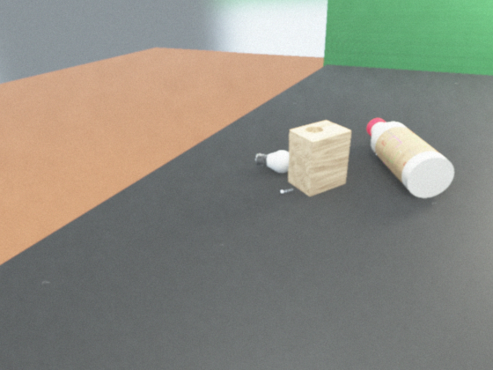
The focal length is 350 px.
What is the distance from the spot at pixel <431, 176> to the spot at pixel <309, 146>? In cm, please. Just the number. 14.9
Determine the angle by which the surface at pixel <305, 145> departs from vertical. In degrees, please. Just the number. 0
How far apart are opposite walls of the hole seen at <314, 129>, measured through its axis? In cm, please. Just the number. 2.3
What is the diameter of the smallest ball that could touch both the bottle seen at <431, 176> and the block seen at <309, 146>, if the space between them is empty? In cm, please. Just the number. 5.7
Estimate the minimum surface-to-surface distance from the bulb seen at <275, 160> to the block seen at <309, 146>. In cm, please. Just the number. 1.3
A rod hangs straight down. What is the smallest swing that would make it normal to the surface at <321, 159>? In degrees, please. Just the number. 90
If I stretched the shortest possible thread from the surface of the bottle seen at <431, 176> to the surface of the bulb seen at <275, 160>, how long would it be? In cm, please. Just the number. 12.1
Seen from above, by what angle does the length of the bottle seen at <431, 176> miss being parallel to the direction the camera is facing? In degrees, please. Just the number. 2
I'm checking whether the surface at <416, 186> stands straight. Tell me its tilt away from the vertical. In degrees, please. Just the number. 0
